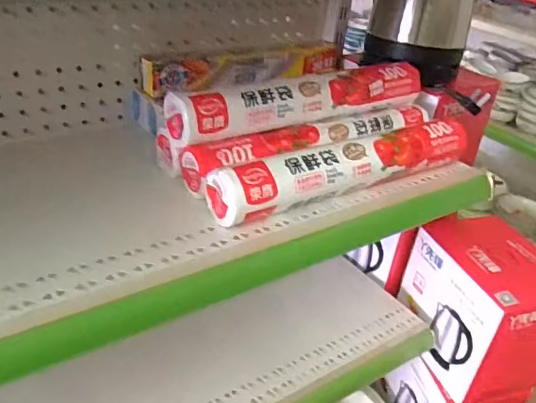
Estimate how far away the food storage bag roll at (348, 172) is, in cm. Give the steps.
Opposite edges: (207, 204), (464, 128)
True size ≈ 30.4 cm
Apparent size = √((464 - 207)² + (204 - 128)²) = 268 px
Focal length ≈ 500 px
Depth = focal length × true size / apparent size = 500 × 30.4 / 268 = 56.7 cm
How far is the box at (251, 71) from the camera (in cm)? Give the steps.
Opposite edges: (141, 78), (336, 64)
True size ≈ 28.8 cm
Apparent size = √((336 - 141)² + (78 - 64)²) = 196 px
Depth = focal length × true size / apparent size = 500 × 28.8 / 196 = 73.5 cm
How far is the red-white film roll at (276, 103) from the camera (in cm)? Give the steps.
Opposite edges: (165, 121), (420, 87)
True size ≈ 30.9 cm
Apparent size = √((420 - 165)² + (121 - 87)²) = 257 px
Depth = focal length × true size / apparent size = 500 × 30.9 / 257 = 60.1 cm
